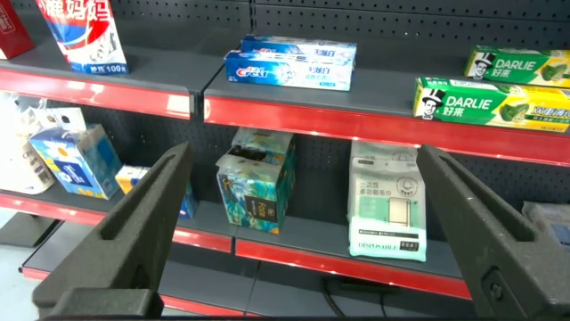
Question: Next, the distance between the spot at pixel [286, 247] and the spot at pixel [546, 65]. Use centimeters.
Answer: 58.1 centimeters

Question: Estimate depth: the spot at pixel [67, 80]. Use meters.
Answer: 0.478 meters

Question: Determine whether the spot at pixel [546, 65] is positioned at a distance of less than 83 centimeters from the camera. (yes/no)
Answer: yes

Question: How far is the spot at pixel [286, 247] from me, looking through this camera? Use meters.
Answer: 0.689 meters

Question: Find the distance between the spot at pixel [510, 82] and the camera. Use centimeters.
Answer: 47.2 centimeters

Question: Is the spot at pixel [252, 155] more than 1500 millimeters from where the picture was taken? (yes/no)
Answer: no

